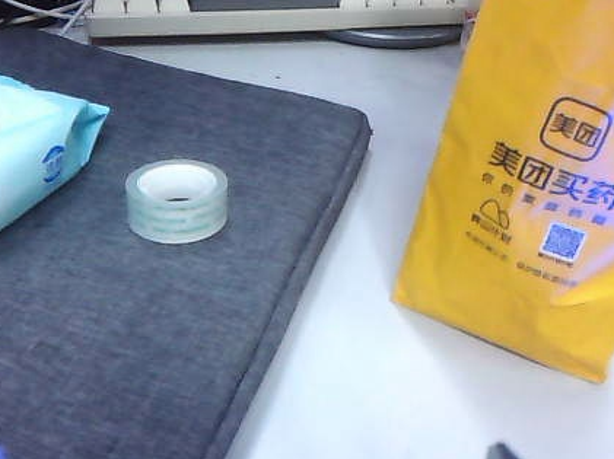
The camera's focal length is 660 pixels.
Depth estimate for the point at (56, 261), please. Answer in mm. About 281 mm.
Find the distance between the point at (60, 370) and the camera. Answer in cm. About 24.0 cm.
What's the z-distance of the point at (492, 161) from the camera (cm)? About 25.0 cm.
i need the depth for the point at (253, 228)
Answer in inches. About 12.2 in.
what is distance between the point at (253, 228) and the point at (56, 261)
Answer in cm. About 8.7 cm.
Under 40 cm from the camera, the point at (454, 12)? No.
